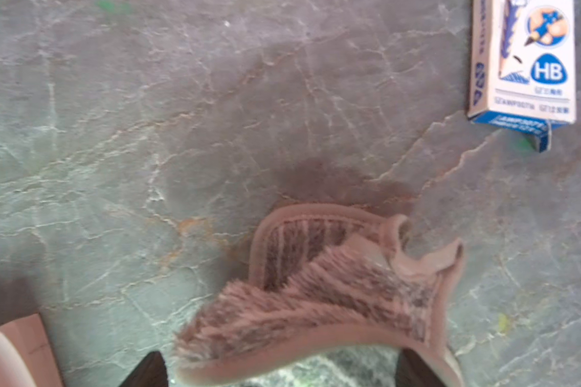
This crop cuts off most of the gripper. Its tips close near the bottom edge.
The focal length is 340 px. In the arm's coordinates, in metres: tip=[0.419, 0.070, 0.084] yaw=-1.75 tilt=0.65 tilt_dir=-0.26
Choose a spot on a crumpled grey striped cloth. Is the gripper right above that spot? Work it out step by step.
Crumpled grey striped cloth: at (315, 301)
Going straight down, the gripper lands at: (277, 354)
Offset right in the picture ≈ 0.015 m
Offset up in the picture ≈ 0.015 m
Picture right, in the arm's axes = (cos(yaw), sin(yaw)) = (cos(-1.75), sin(-1.75)) = (-0.178, -0.984)
Picture up, in the arm's axes = (-sin(yaw), cos(yaw)) = (0.984, -0.178)
Move = offset right × picture right + offset up × picture up = 0.015 × (-0.178, -0.984) + 0.015 × (0.984, -0.178) = (0.012, -0.017) m
Goal = tip + move = (0.419, 0.070) + (0.012, -0.017) = (0.431, 0.053) m
Distance to move = √(0.012² + (-0.017)²) = 0.021 m
Lined up (within 0.02 m)? 0.021 ≥ 0.02, so no
